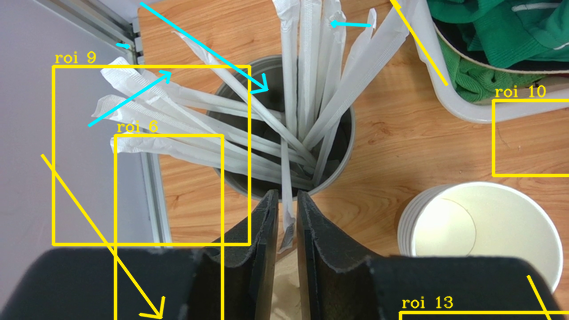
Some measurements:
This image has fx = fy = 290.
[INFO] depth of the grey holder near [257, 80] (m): 0.23
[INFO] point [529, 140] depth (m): 0.31
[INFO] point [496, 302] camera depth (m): 0.03
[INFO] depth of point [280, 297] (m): 0.30
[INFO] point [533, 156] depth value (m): 0.31
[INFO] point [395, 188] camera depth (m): 0.33
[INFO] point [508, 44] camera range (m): 0.21
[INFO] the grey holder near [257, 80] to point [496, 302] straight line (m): 0.22
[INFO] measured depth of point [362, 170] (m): 0.34
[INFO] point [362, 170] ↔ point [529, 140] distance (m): 0.18
